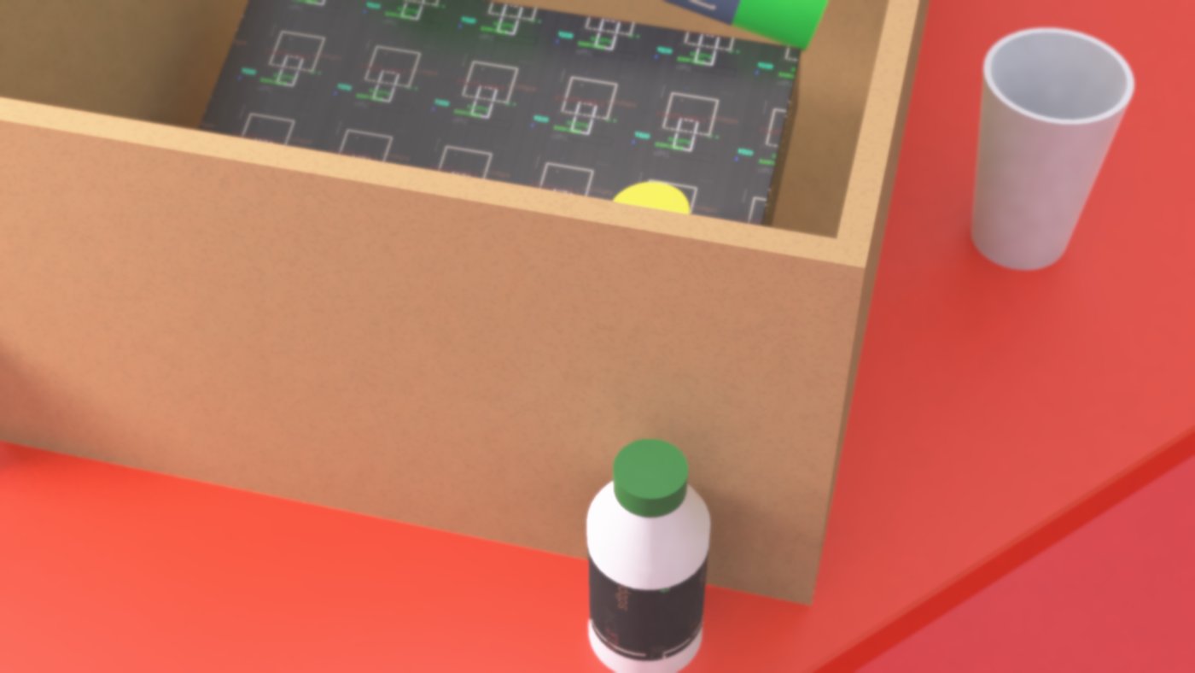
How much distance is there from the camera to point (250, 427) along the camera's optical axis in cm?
79.9

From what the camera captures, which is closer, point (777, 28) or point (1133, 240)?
point (777, 28)

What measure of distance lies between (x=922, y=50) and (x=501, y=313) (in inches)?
17.94

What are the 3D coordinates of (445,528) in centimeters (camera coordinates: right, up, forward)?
(-7.1, -8.9, 82.1)

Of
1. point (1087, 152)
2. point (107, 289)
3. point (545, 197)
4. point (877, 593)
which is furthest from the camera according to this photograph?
point (1087, 152)

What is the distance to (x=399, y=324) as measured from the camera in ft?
2.36

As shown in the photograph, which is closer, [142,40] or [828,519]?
[828,519]

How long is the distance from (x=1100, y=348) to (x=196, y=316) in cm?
45.2

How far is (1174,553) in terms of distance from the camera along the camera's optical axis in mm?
1895

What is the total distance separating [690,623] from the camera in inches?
29.56

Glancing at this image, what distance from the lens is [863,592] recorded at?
79.9cm

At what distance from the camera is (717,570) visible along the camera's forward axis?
79.2 cm

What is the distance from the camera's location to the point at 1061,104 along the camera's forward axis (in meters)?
0.91

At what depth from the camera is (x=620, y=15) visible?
107.3 centimetres

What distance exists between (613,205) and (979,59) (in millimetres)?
469

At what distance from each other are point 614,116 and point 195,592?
30.7 cm

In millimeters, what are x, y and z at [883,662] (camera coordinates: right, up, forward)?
(293, -335, 1807)
